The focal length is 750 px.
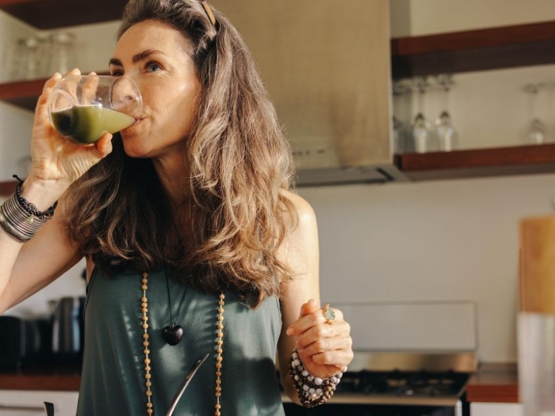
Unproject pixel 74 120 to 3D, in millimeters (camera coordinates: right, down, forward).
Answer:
(-303, -131, 1126)

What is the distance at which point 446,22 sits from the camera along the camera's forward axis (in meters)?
2.76

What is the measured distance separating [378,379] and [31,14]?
6.48ft

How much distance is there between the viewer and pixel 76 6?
295 cm

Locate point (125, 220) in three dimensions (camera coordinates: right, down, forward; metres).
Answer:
(-0.27, 0.02, 1.35)

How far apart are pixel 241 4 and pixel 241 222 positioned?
148 cm

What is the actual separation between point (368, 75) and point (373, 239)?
658mm

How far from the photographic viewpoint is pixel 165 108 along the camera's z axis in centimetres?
130

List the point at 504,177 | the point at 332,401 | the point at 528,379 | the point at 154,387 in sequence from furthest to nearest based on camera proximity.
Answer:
the point at 504,177, the point at 332,401, the point at 154,387, the point at 528,379

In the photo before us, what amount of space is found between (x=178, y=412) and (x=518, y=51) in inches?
70.8

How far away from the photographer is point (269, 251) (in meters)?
1.35

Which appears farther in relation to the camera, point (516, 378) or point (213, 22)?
point (516, 378)

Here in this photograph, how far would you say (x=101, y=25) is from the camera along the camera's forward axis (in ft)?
10.5

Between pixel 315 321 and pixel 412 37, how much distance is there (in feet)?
5.24

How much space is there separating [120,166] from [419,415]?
45.1 inches

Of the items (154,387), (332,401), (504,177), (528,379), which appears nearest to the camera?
(528,379)

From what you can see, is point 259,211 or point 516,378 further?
point 516,378

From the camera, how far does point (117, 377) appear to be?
1.24 meters

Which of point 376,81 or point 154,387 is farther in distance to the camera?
point 376,81

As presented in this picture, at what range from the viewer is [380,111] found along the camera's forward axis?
2.41 m

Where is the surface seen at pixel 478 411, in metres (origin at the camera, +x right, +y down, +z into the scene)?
(0.57, 0.57, 2.11)

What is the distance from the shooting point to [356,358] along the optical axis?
263cm

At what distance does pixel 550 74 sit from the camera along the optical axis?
262 cm
